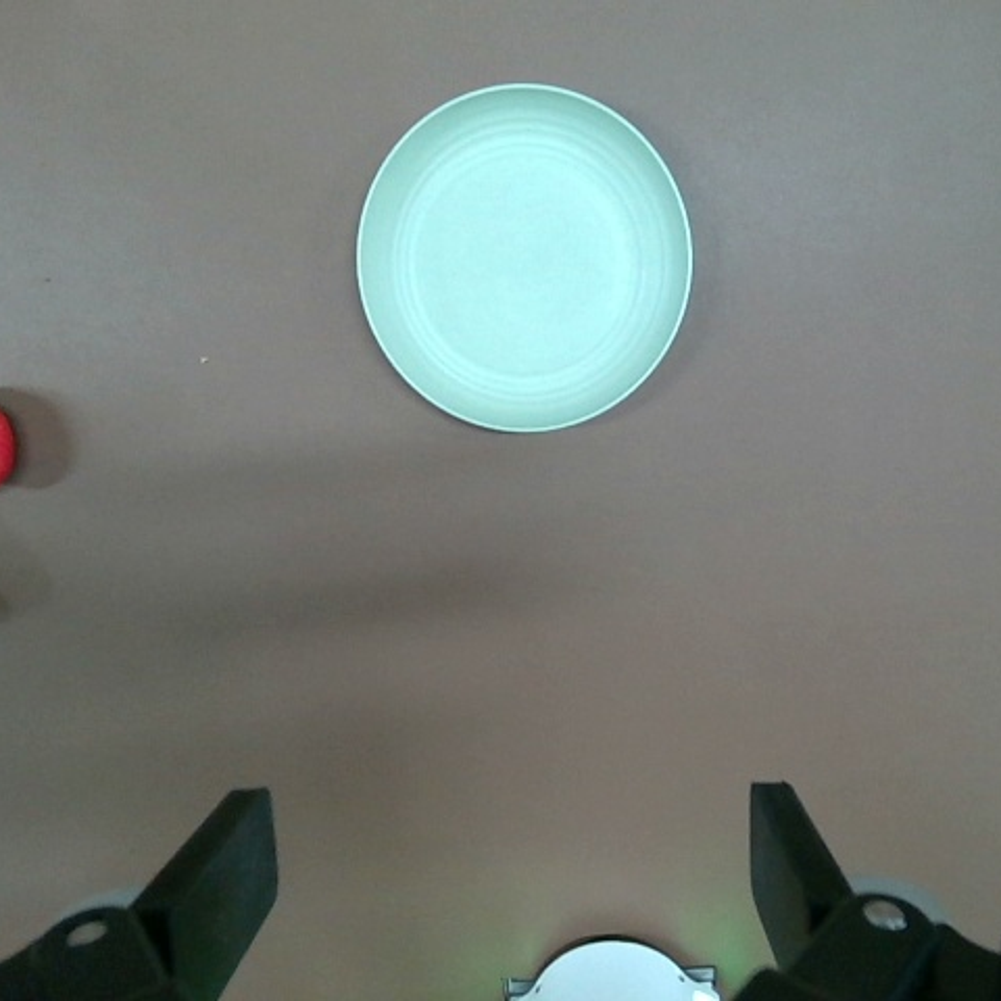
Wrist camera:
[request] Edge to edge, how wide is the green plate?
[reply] Around 22.2 cm
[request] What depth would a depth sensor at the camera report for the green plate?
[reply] Around 55.4 cm
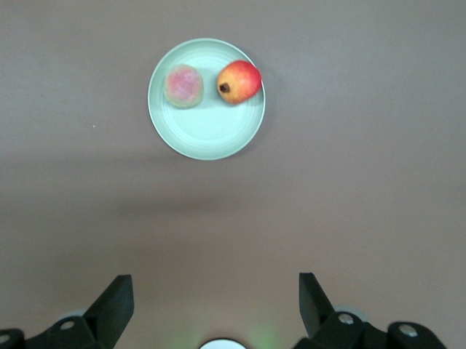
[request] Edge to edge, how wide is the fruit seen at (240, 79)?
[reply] Around 7.8 cm
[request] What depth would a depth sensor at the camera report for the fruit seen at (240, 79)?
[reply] Around 48.3 cm
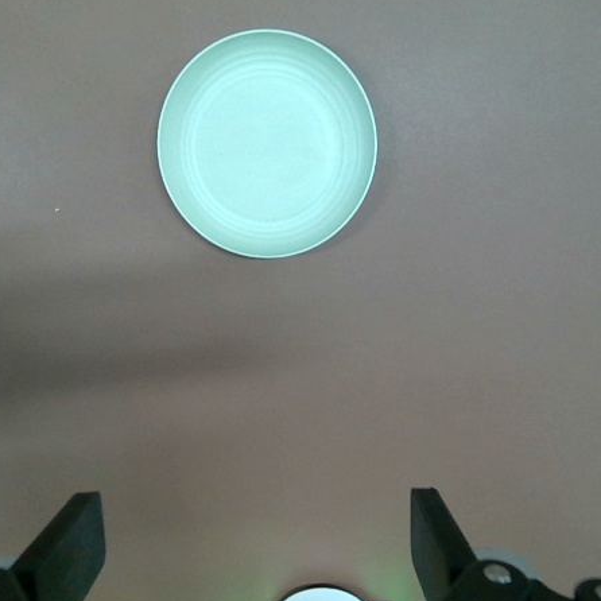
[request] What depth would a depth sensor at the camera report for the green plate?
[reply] Around 55.0 cm
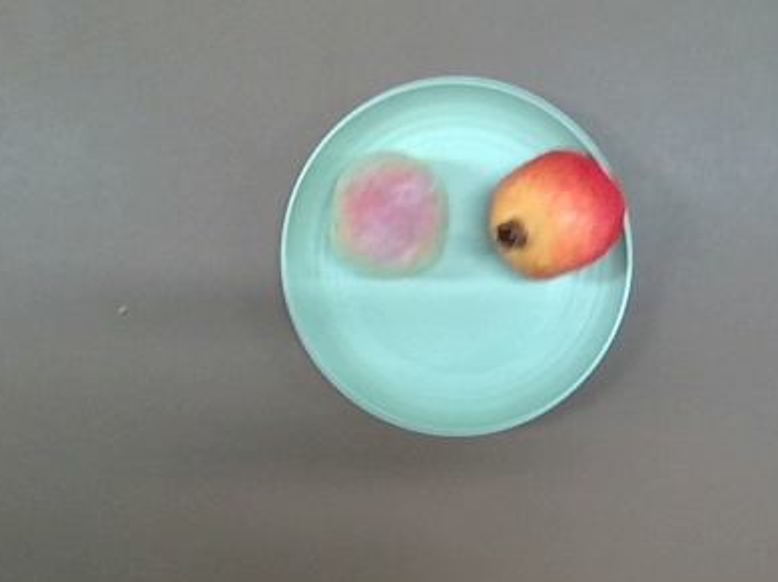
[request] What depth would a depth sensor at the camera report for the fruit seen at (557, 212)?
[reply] Around 43.5 cm
